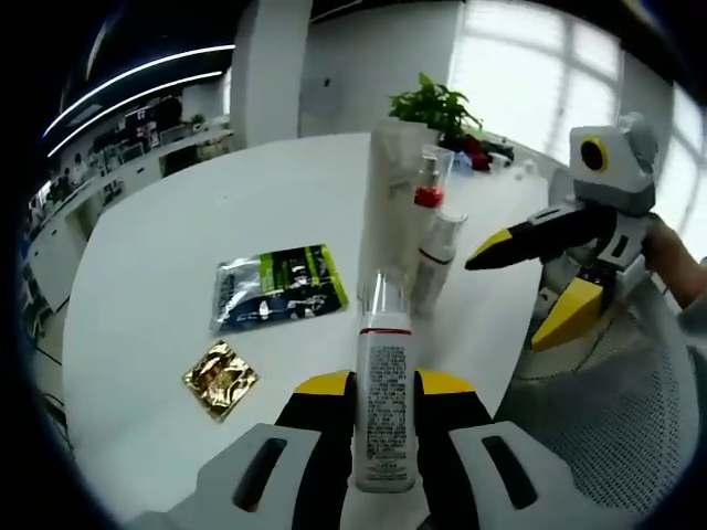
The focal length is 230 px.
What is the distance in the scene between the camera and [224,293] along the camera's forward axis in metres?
0.239

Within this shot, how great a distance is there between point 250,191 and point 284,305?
36.9 cm

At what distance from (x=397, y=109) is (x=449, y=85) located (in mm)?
1507

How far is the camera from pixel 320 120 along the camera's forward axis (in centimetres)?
257.3

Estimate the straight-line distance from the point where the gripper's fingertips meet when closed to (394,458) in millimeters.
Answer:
57

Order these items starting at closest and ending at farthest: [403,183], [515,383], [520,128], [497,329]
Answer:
1. [403,183]
2. [515,383]
3. [497,329]
4. [520,128]

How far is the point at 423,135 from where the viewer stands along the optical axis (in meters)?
0.147

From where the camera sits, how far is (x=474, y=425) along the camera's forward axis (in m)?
0.060

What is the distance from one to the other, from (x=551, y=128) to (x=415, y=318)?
2.290 meters

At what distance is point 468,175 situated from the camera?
754mm

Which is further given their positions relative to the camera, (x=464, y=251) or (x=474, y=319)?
(x=464, y=251)

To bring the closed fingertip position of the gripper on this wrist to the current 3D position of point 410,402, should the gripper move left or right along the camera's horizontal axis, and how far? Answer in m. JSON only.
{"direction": "right", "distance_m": 0.018}

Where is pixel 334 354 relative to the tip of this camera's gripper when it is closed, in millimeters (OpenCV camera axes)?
(-37, 27, 82)

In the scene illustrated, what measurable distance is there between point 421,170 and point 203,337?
0.878 feet

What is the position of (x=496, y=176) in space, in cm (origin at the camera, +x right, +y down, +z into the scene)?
(52.5, -41.9, 86.6)

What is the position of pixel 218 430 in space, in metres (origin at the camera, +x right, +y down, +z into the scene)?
(-0.132, 0.132, 0.128)

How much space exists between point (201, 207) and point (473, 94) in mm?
2338

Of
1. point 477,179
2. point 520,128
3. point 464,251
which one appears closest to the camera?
point 464,251

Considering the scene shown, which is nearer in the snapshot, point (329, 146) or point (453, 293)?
point (453, 293)

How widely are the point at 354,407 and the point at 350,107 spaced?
9.914 feet

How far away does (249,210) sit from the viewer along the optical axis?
39.5 cm

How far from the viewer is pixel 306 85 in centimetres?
229.5

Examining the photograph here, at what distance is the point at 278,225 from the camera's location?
361 mm

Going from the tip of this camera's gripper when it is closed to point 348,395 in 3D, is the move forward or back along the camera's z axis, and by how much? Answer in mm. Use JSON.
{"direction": "back", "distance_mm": 34}

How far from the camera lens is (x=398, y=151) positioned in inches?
5.27

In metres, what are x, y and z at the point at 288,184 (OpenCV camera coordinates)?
(-0.206, -0.206, 0.499)

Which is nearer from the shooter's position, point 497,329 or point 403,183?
point 403,183
